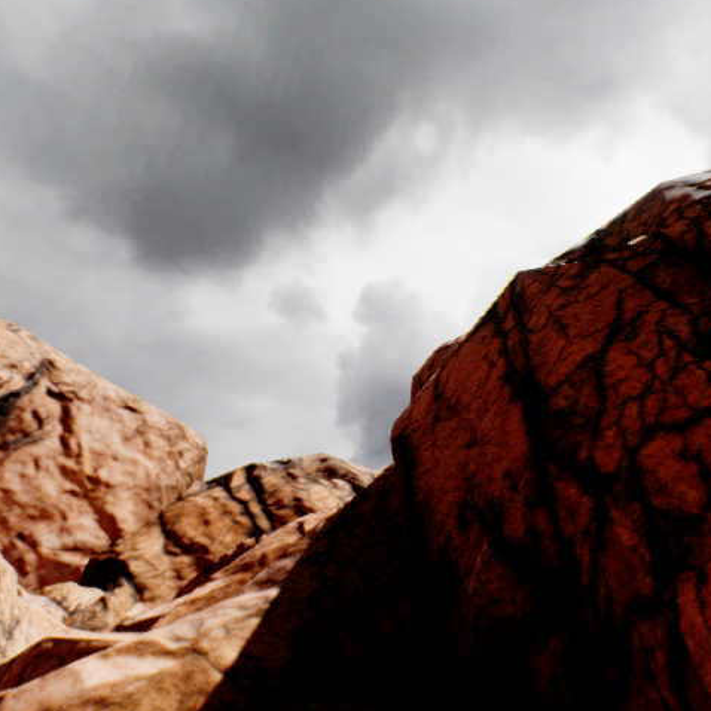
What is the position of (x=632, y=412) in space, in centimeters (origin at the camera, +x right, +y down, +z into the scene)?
(433, 89, 782)

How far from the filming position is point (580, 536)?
7721mm

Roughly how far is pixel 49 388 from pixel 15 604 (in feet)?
54.7

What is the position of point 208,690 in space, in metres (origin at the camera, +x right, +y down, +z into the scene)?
(-2.25, 5.08, 7.34)

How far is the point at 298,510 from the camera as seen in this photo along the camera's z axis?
1383 inches

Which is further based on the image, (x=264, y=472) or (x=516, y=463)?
(x=264, y=472)

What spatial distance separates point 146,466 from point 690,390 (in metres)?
37.2

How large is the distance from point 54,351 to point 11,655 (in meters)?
24.5

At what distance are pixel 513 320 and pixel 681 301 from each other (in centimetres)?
414

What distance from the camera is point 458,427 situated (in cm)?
1225

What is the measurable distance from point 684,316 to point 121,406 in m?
38.3

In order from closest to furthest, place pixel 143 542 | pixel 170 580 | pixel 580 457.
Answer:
pixel 580 457, pixel 170 580, pixel 143 542

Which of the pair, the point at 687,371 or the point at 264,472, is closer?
the point at 687,371

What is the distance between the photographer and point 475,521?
33.5 ft

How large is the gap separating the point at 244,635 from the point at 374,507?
172 inches

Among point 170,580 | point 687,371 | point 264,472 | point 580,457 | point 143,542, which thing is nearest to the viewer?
point 687,371

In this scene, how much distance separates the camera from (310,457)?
156 feet

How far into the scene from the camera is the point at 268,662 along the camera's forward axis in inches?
320

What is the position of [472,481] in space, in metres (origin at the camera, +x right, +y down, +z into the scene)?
(2.54, 2.76, 10.85)

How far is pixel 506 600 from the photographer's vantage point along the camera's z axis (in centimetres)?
874

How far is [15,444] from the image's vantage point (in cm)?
3090

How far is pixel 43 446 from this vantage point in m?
31.9

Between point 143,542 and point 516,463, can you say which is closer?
point 516,463
